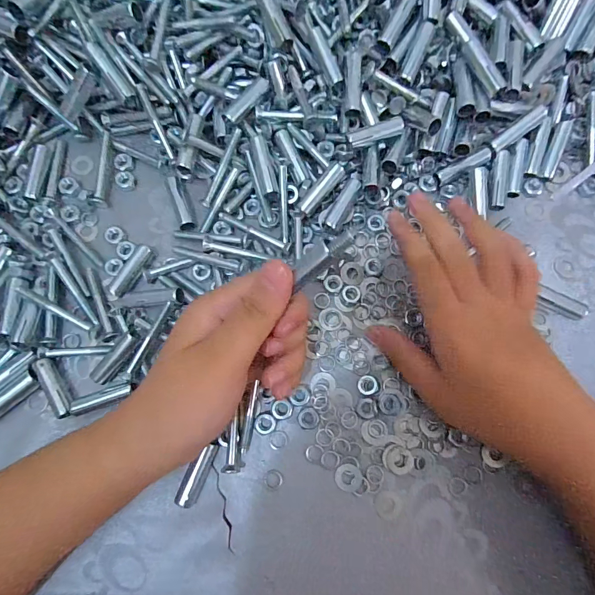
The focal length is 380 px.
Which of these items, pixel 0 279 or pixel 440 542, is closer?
pixel 440 542

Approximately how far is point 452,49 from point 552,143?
0.097 metres

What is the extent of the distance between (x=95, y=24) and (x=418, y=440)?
342mm

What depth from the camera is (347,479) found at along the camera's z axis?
0.734 feet

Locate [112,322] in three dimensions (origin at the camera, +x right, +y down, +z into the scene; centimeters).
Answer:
(-12.3, 1.9, 25.4)

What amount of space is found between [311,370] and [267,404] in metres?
0.036

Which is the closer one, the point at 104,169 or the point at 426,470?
the point at 426,470

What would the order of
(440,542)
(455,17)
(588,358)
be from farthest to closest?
(455,17) > (588,358) > (440,542)

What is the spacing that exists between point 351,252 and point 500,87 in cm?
14.3

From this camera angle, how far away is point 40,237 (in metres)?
0.273

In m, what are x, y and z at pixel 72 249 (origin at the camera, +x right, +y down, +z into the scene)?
(-0.155, -0.031, 0.271)

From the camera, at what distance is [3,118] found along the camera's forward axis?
0.929 feet

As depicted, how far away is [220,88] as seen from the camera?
0.277 metres

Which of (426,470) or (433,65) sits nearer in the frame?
(426,470)

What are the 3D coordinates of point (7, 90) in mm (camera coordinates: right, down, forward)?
(-199, -140, 280)

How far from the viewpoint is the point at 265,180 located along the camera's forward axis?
0.865 feet

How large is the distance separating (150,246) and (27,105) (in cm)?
13.7

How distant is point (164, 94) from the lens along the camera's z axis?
0.282 meters

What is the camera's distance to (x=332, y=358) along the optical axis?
24.8 cm

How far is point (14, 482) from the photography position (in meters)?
0.181

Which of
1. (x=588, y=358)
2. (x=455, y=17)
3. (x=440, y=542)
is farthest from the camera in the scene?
(x=455, y=17)

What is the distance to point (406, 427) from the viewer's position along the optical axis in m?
0.233

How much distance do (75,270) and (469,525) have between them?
12.02 inches
